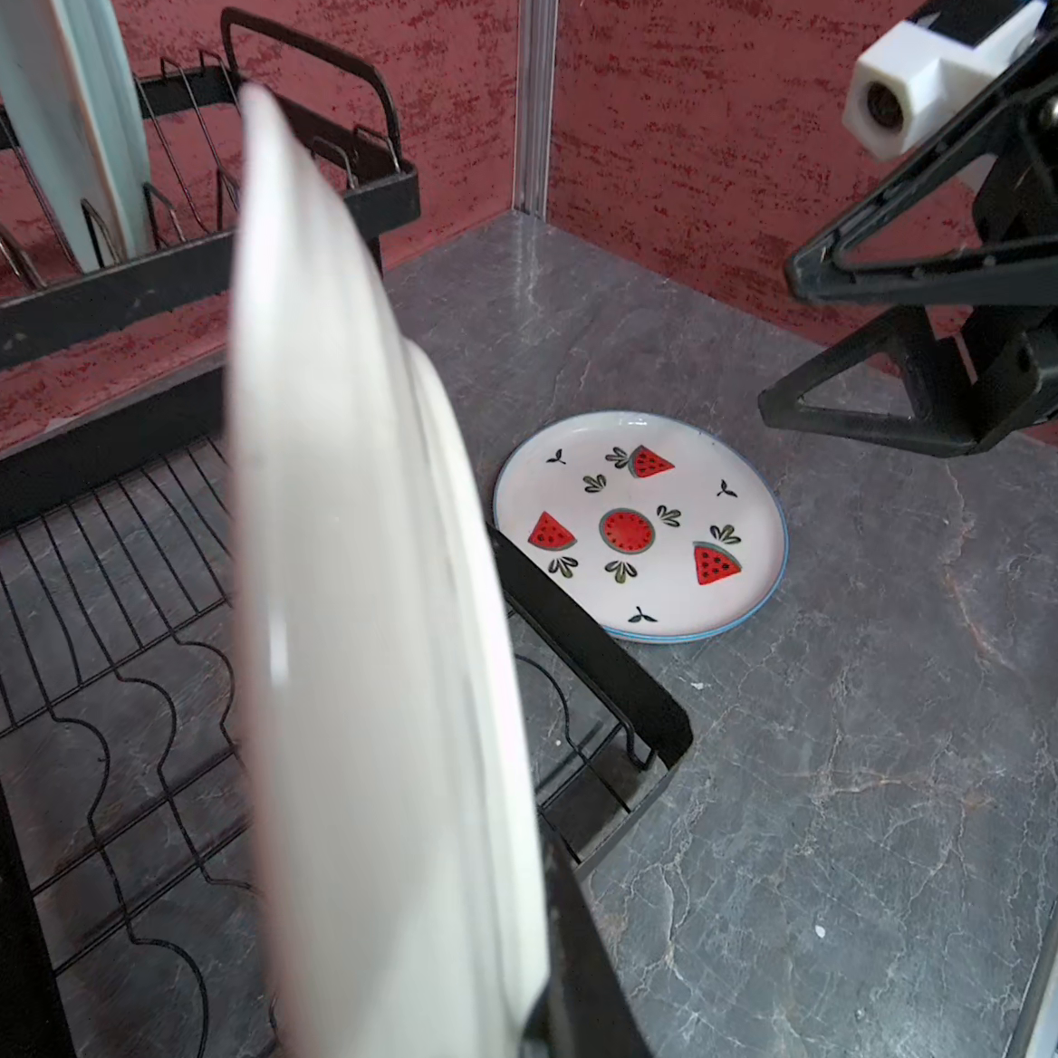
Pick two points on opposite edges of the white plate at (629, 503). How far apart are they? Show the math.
Physical span ~ 20.6 cm
Edges: (549, 427), (749, 615)
Span in pixels = sqrt((749 - 549)**2 + (615 - 427)**2) = 274 px
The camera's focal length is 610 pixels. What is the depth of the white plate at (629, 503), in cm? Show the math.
Depth = focal length * physical span / span in pixels = 610 * 20.6 / 274 = 45.9 cm
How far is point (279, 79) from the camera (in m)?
0.547
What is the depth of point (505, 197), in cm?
83.0
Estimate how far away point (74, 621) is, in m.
0.384
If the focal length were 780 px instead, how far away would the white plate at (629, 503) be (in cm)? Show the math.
Depth = focal length * physical span / span in pixels = 780 * 20.6 / 274 = 58.6 cm
